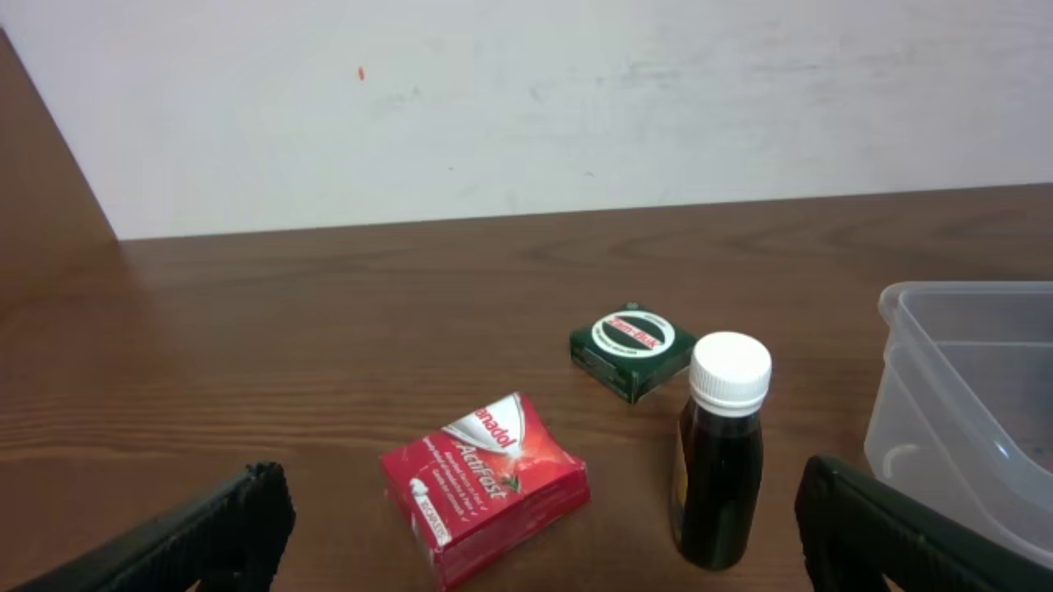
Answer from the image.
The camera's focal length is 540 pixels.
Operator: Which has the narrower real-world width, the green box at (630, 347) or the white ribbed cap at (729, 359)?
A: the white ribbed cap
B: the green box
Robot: A
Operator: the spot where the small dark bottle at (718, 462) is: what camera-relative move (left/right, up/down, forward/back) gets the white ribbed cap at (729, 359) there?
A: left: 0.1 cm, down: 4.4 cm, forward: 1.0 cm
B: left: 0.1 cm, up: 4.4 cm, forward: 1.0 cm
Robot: A
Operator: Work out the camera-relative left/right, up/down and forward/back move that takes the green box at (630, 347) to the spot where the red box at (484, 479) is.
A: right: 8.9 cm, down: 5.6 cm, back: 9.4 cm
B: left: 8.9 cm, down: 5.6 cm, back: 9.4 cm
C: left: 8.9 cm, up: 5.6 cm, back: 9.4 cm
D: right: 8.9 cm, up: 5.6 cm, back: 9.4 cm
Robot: B
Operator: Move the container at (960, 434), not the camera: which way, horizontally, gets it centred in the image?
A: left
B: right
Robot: A
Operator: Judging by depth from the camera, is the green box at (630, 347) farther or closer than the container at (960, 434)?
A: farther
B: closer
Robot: A
